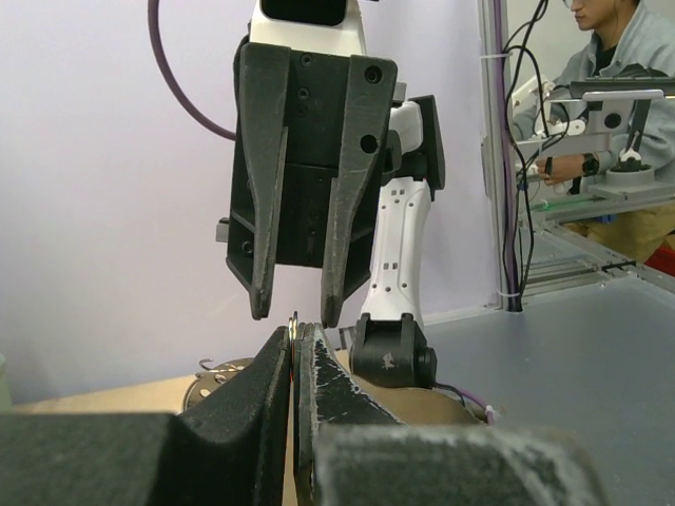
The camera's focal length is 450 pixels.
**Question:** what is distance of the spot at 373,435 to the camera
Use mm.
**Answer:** ~34 mm

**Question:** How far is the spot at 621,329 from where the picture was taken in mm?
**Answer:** ~683 mm

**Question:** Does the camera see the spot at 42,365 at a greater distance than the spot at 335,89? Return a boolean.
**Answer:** true

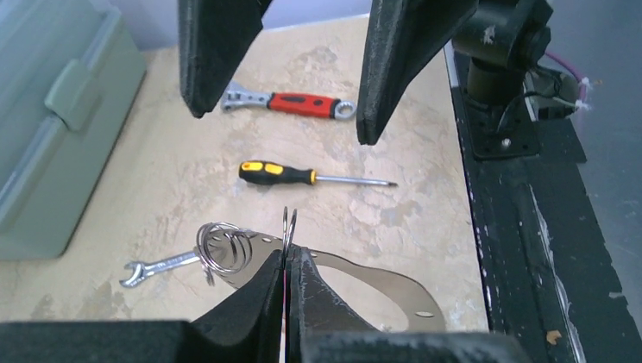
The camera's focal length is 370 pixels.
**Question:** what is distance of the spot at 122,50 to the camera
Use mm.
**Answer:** ~620 mm

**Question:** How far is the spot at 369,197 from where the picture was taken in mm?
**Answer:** ~444 mm

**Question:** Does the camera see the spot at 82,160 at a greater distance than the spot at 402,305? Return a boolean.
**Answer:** true

